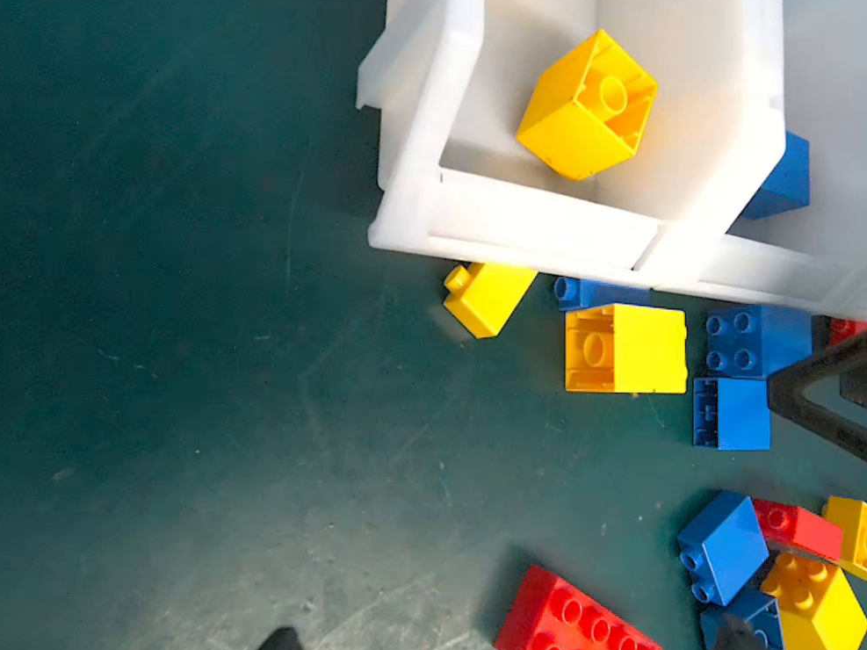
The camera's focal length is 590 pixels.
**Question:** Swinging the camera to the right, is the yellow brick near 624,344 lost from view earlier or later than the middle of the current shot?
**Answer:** later

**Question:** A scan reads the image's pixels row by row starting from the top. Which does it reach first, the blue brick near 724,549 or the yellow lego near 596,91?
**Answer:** the yellow lego

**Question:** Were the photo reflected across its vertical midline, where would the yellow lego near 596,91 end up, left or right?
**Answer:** left

